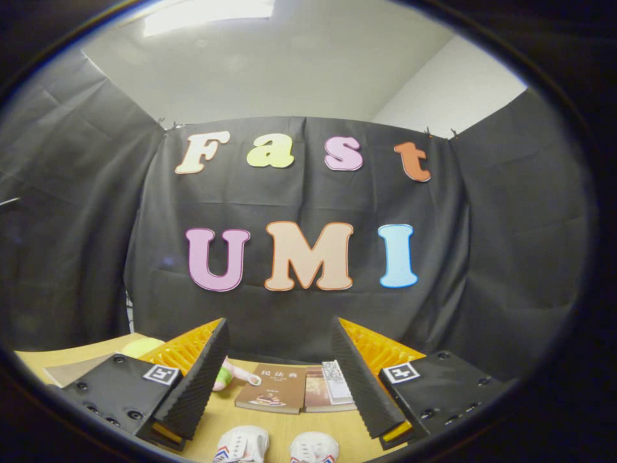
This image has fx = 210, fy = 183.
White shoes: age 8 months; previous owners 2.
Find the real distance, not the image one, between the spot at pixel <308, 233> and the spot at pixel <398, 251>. 42.0 centimetres
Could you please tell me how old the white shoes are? The white shoes are 8 months old.
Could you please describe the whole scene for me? A wide-angle view shows a light wooden surface with books, a pair of white shoes and a few other items, seen between two black and orange gripper fingers. Behind it hangs a black cloth backdrop decorated with large colourful letters. A bright ceiling light is visible at the top.
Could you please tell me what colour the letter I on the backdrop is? The letter I is light blue.
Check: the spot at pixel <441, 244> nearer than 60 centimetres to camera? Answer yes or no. No
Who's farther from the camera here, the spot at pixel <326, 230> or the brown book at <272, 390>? The spot at pixel <326, 230>
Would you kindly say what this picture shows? It shows a gripper's two fingers over a wooden surface holding books and white shoes, with colourful letters on a black cloth behind.
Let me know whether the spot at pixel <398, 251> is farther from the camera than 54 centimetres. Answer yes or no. Yes
